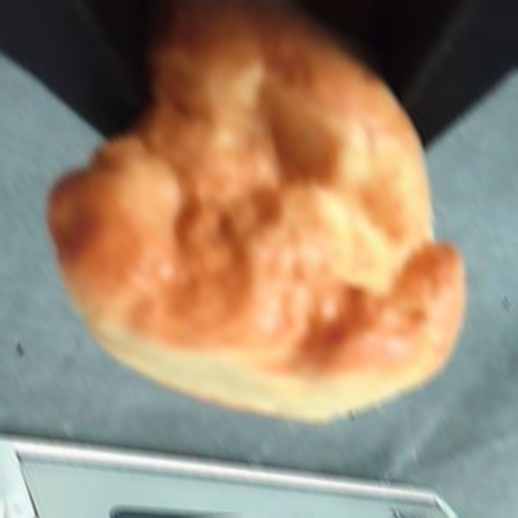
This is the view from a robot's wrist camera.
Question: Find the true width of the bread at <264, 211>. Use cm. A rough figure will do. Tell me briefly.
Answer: 4 cm or so.

